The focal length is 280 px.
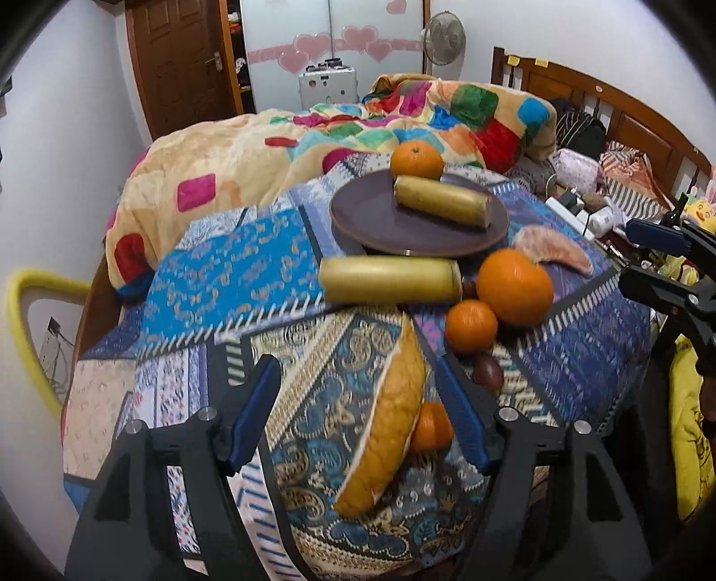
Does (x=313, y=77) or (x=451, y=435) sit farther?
(x=313, y=77)

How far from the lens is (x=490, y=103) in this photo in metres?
0.56

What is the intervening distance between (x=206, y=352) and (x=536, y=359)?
253mm

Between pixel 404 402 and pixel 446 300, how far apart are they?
10.3 cm

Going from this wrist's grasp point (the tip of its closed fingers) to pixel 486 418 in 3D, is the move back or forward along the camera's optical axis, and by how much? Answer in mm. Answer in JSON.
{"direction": "back", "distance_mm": 60}

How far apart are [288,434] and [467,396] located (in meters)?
0.12

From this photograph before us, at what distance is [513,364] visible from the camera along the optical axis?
0.17 metres

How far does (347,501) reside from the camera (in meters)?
0.10

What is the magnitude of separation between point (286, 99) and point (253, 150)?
1.52m

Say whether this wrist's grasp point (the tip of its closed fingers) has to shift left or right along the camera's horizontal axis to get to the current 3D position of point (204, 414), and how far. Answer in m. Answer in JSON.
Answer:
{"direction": "left", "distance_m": 0.049}

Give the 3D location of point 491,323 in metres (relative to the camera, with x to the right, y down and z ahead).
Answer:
(0.086, 0.023, 0.164)

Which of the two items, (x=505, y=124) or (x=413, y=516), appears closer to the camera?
(x=413, y=516)

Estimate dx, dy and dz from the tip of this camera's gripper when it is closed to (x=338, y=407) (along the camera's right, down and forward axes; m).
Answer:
(-0.013, 0.040, 0.031)

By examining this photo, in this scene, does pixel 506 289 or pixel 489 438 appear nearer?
pixel 489 438

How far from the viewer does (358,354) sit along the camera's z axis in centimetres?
18.7

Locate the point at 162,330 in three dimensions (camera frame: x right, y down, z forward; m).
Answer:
(-0.187, 0.040, 0.212)

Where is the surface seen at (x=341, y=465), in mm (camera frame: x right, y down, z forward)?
(-10, 102, 135)

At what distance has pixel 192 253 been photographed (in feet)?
0.92

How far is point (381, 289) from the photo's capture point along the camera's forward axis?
0.653 feet

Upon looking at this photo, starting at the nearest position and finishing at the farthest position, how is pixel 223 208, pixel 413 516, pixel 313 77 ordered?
pixel 413 516 → pixel 223 208 → pixel 313 77

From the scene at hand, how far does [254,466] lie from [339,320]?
123mm

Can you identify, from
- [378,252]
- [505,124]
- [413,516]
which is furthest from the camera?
[505,124]

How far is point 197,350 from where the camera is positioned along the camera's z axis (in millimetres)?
195

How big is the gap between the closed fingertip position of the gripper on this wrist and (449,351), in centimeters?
8.2

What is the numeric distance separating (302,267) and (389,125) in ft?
1.80

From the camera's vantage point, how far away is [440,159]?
11.68 inches

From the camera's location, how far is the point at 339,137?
598 mm
